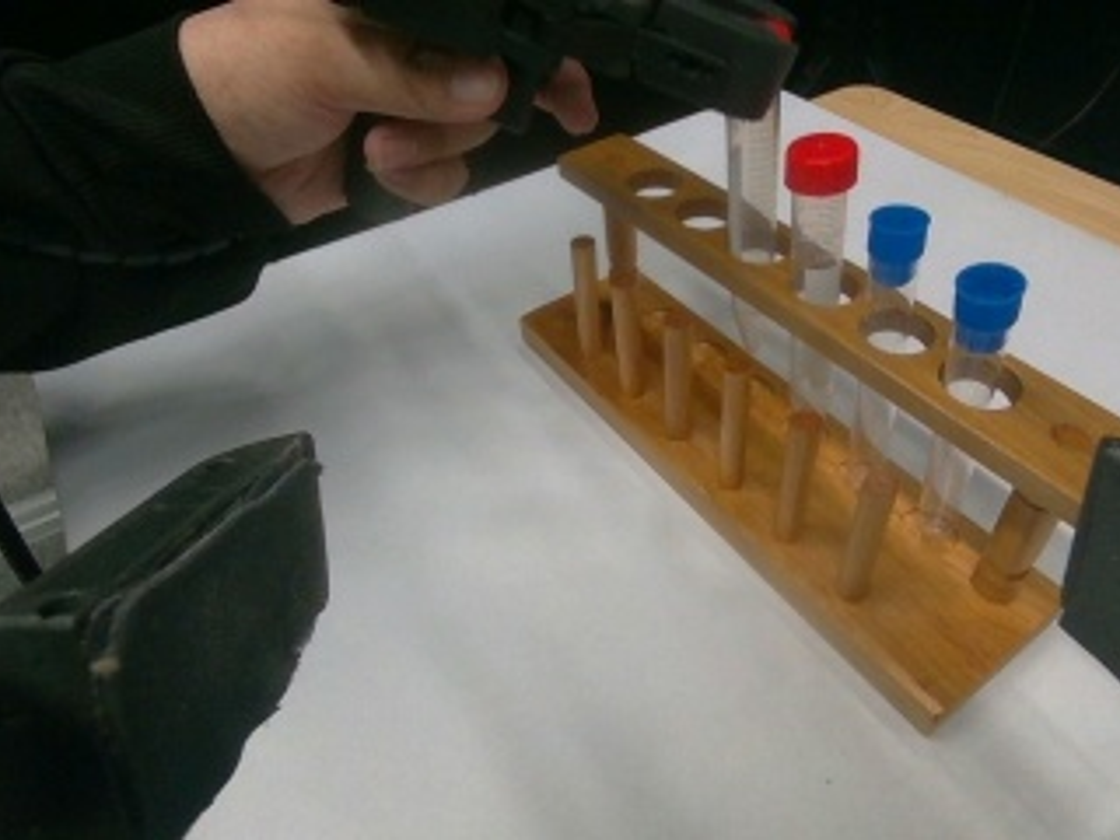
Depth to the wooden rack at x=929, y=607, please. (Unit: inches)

9.6

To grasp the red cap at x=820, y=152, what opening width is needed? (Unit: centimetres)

1.9

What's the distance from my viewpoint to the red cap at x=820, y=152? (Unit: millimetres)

219

